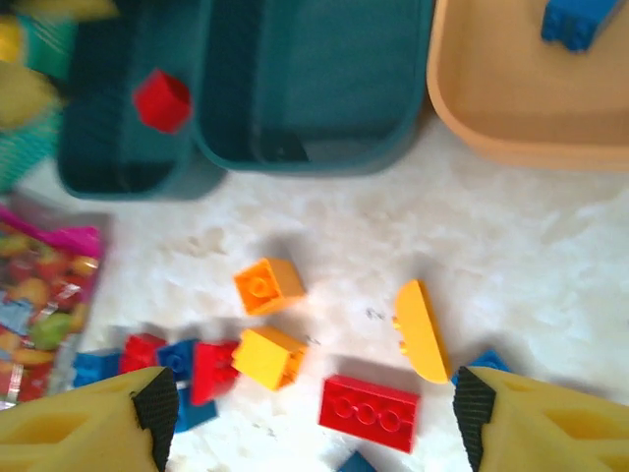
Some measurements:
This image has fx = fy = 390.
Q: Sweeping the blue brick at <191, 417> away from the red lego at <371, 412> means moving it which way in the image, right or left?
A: left
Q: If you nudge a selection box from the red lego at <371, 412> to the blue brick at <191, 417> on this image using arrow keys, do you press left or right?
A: left
